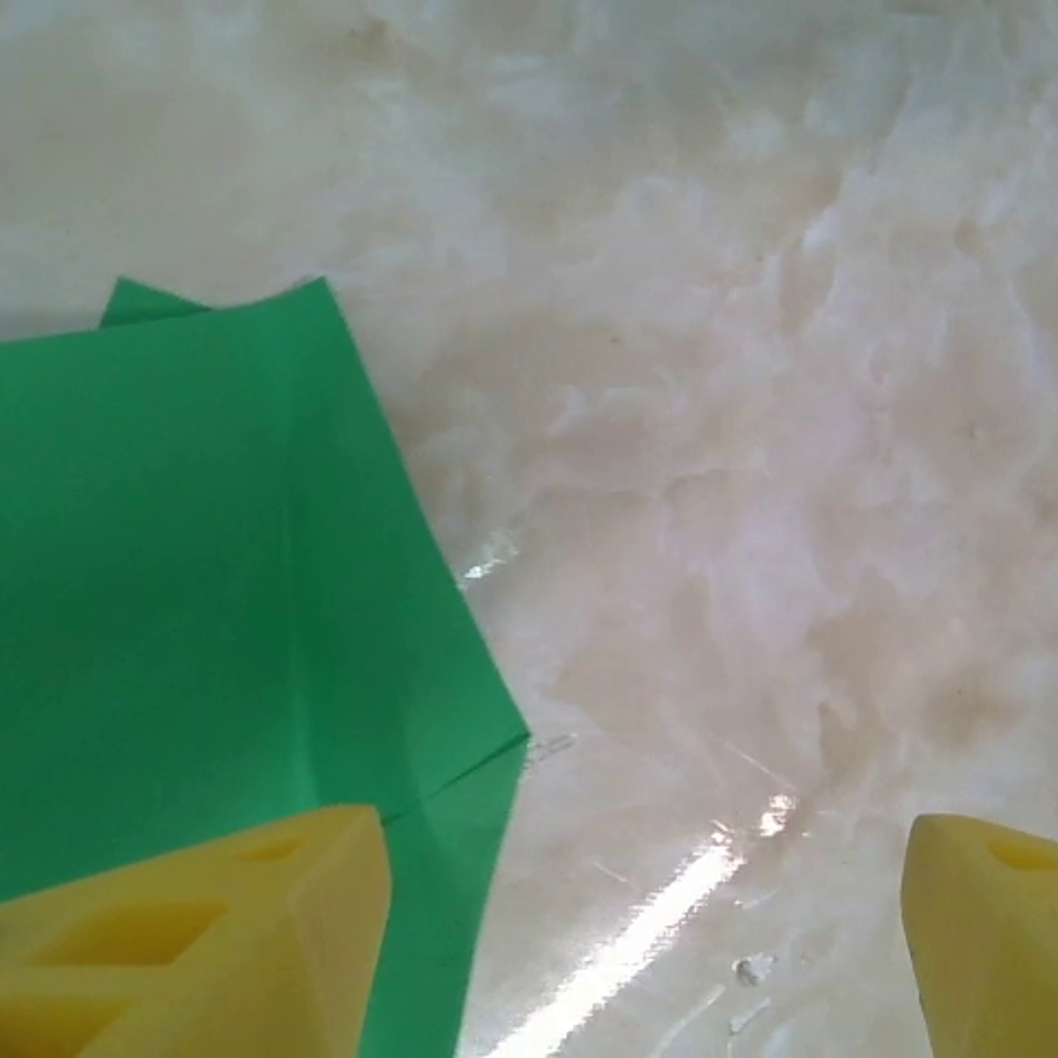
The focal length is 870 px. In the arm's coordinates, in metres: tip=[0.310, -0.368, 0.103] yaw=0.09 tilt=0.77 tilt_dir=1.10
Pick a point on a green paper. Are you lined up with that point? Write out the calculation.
Green paper: pixel (217, 638)
Spot straight below the gripper: (452, 782)
Offset right in the image ≈ -0.043 m
Offset up in the image ≈ 0.025 m
Image right, in the arm's axes = (cos(yaw), sin(yaw)) = (cos(0.09), sin(0.09)) = (0.996, 0.090)
Image up, in the arm's axes = (-sin(yaw), cos(yaw)) = (-0.090, 0.996)
Move = offset right · image right + offset up · image up = -0.043 · (0.996, 0.090) + 0.025 · (-0.090, 0.996) = (-0.045, 0.021) m
Goal = tip + move = (0.310, -0.368) + (-0.045, 0.021) = (0.265, -0.347) m
Distance to move = √((-0.045)² + 0.021²) = 0.050 m
Lined up (within 0.02 m)? 0.050 ≥ 0.02, so no
